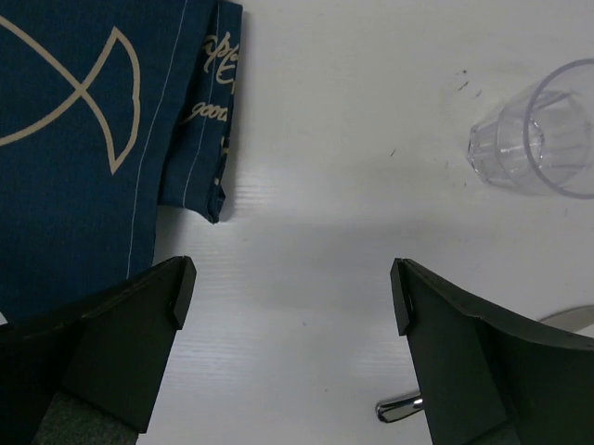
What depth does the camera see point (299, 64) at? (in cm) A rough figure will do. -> about 29 cm
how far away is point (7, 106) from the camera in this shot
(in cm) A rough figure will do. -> about 25 cm
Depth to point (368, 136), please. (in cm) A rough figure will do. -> about 30 cm
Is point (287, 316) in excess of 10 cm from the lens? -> yes
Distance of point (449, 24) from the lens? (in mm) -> about 294 mm
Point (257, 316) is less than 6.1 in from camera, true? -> no
